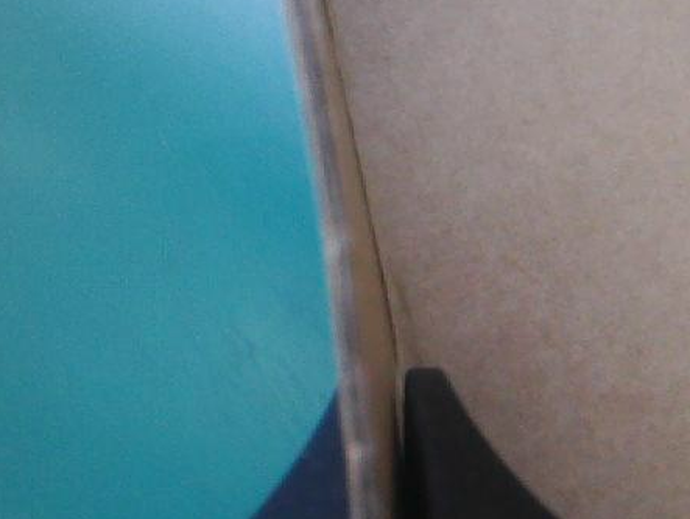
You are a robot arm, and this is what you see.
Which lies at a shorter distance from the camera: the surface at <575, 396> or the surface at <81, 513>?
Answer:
the surface at <575, 396>
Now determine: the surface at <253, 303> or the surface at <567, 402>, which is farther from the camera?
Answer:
the surface at <253, 303>
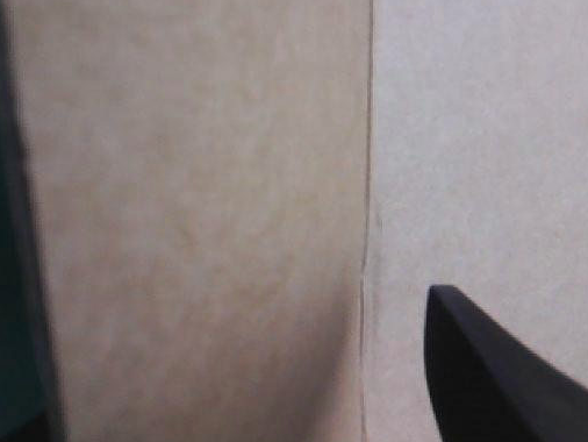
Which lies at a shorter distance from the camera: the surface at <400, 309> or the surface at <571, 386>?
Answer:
the surface at <571, 386>
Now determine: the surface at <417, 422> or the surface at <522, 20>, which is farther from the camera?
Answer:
the surface at <417, 422>
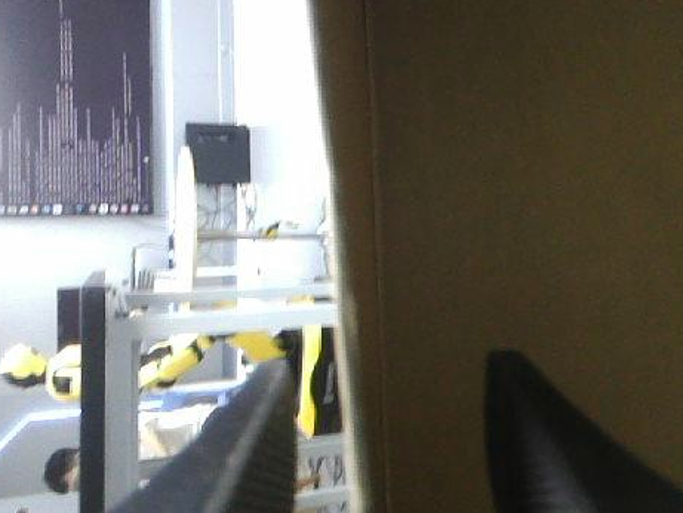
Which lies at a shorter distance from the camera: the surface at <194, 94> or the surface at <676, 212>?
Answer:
the surface at <676, 212>
